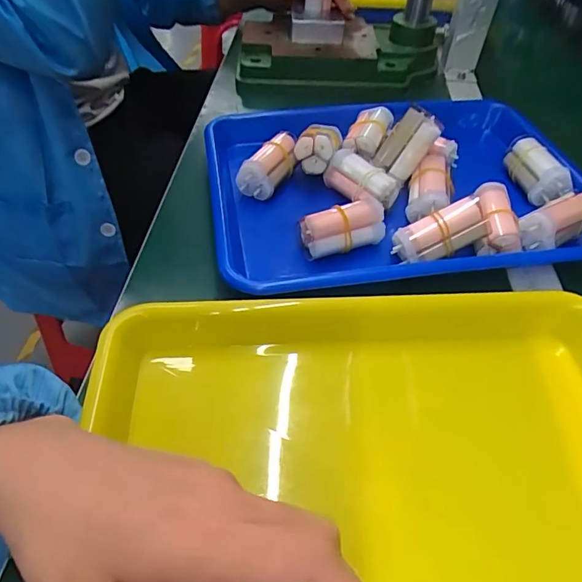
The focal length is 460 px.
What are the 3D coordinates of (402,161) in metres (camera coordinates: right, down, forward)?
(0.098, -0.114, 0.412)

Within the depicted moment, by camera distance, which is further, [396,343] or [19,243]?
[19,243]

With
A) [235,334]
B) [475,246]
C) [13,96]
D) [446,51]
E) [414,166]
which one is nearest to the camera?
[235,334]

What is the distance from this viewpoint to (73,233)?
0.660m

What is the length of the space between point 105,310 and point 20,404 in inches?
24.32

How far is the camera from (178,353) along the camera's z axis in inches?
12.16

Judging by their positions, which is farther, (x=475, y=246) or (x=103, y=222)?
(x=103, y=222)

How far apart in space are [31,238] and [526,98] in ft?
4.189

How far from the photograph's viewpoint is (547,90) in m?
1.256

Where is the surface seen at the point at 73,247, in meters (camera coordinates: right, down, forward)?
(-0.322, -0.065, 0.672)

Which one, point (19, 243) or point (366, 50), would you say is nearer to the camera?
point (366, 50)

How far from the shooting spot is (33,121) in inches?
22.30

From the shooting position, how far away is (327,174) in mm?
414

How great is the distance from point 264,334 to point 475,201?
0.609ft

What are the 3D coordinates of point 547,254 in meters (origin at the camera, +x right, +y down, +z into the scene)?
(0.192, -0.027, 0.351)

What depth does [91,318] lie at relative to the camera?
84.5cm

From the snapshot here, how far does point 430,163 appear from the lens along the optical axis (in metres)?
0.411

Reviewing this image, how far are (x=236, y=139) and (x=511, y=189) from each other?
27.6 centimetres

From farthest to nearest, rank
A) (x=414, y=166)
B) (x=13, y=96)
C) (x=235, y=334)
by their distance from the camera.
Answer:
(x=13, y=96)
(x=414, y=166)
(x=235, y=334)

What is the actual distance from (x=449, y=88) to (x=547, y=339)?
43.1 cm

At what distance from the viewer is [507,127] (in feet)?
1.693

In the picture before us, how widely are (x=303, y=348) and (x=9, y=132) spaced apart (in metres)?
0.506

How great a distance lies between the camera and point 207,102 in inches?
23.10
